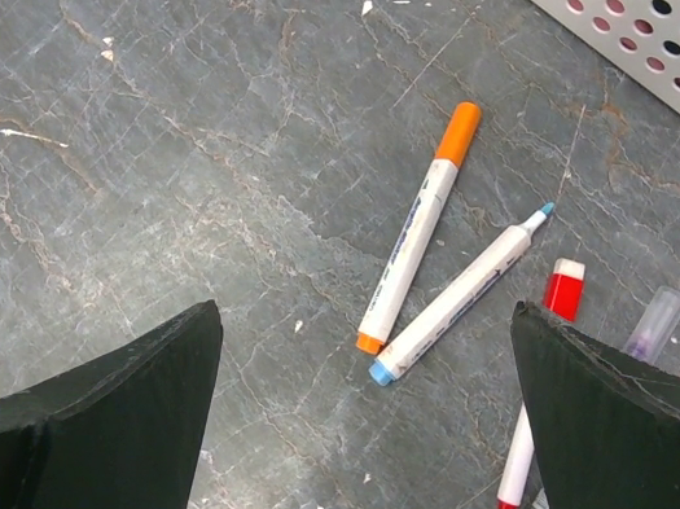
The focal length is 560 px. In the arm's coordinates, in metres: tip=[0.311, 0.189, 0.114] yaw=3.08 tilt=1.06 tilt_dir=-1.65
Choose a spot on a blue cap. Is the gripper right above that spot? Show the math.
Blue cap: pixel (380, 372)
Spot straight below the gripper: (361, 326)
Error right in the picture ~ 0.008 m
Error up in the picture ~ -0.020 m
Picture right, in the arm's axes = (cos(yaw), sin(yaw)) = (cos(3.08), sin(3.08)) = (-0.998, 0.062)
Picture up, in the arm's axes = (-sin(yaw), cos(yaw)) = (-0.062, -0.998)
Move = error right * picture right + error up * picture up = 0.008 * (-0.998, 0.062) + (-0.020) * (-0.062, -0.998) = (-0.007, 0.020) m
Target = tip + move = (0.311, 0.189) + (-0.007, 0.020) = (0.304, 0.209) m
Distance to move = sqrt((-0.007)**2 + 0.020**2) = 0.021 m
Lined up (within 0.02 m)? 0.021 >= 0.02, so no
